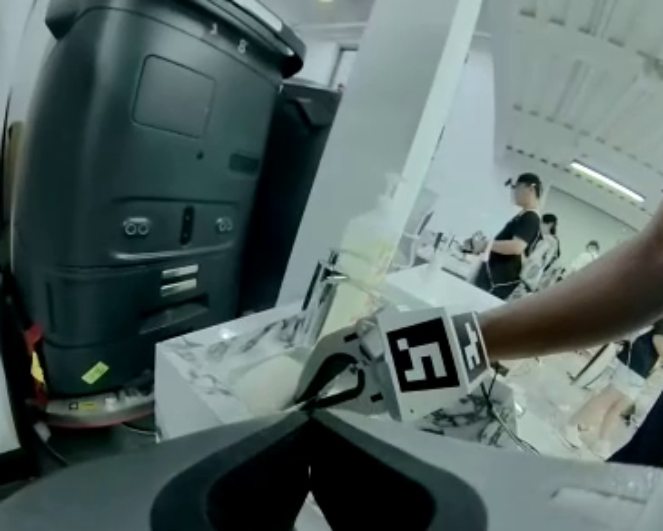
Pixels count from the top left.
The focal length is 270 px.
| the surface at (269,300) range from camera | 1.013m |
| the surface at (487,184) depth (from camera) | 4.817m |
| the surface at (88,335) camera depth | 0.434m |
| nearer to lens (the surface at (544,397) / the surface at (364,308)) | The surface at (364,308) |
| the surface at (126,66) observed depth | 0.317m |
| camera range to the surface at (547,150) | 3.828m |
